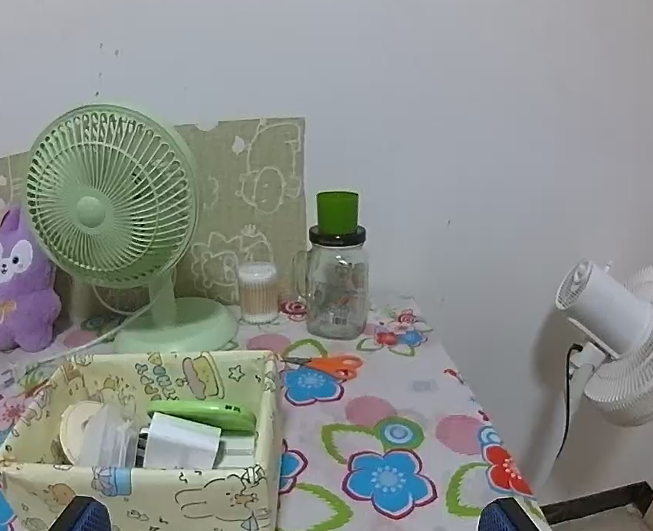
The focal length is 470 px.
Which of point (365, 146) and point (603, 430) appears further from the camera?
point (603, 430)

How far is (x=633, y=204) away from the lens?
0.783m

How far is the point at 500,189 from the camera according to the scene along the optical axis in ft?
2.441

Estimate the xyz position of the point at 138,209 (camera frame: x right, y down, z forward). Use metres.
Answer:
(-0.190, -0.064, 0.458)

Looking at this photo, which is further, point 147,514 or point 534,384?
point 534,384

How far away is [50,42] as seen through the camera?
0.569 meters

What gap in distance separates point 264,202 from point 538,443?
786mm

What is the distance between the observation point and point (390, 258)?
0.758 metres

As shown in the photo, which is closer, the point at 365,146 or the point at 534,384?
the point at 365,146

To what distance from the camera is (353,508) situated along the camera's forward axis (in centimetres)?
34.1

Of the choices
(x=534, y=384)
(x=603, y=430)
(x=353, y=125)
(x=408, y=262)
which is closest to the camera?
(x=353, y=125)

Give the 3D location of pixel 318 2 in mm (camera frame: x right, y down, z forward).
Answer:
(-5, -390, 618)

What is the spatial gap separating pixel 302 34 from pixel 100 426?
1.884ft

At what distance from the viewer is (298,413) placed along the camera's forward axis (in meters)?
0.463

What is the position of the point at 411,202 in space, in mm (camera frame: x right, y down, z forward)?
(134, -101, 734)

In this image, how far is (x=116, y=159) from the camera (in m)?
0.434

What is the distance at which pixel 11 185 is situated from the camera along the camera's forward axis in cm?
62.5

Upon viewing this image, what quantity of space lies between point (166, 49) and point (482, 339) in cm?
71.3

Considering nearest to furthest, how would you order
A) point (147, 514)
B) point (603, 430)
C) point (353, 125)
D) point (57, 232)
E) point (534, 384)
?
1. point (147, 514)
2. point (57, 232)
3. point (353, 125)
4. point (534, 384)
5. point (603, 430)

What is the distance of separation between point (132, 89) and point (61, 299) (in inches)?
14.07

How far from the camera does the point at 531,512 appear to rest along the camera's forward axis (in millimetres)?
329

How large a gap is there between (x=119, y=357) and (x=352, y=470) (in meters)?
0.232

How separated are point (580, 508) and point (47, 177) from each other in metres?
1.453
